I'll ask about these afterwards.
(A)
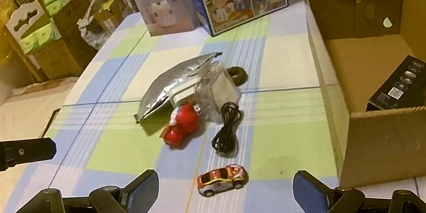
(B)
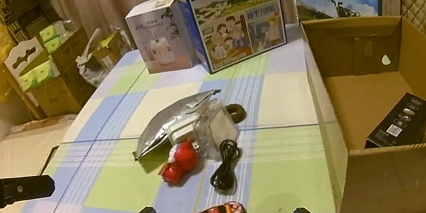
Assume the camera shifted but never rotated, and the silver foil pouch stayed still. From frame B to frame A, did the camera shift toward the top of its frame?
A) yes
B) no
B)
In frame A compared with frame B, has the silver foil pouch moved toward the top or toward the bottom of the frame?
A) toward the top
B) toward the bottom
A)
